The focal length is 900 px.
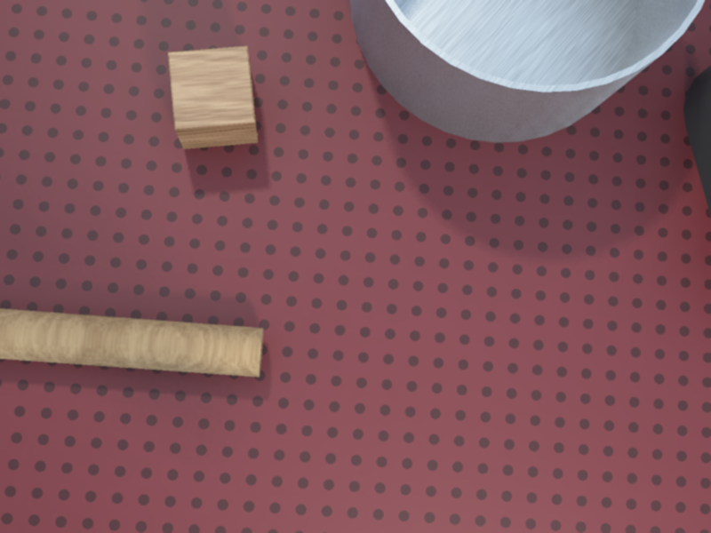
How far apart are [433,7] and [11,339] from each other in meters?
0.28

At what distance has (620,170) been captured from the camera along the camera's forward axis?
1.639 ft

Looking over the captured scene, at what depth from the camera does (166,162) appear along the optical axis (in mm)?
483

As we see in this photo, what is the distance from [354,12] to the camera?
484 mm

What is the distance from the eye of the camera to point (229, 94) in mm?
449

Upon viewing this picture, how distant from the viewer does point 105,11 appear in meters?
0.49

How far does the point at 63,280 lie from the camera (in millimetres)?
471

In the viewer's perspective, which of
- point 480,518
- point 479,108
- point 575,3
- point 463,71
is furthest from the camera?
point 575,3

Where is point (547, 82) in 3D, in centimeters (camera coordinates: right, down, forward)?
(10.6, -10.2, 49.9)

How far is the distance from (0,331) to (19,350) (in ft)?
0.04

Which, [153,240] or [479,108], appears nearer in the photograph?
[479,108]

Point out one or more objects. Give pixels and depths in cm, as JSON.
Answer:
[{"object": "block", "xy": [212, 97], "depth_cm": 44.8}]

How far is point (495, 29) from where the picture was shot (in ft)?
1.64

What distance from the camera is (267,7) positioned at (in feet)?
1.63

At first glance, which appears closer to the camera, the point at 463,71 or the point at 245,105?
the point at 463,71

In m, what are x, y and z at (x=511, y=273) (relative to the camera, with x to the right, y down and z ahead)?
(0.084, 0.004, 0.488)

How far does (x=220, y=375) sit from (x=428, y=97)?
17.9 cm

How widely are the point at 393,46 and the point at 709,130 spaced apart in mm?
180
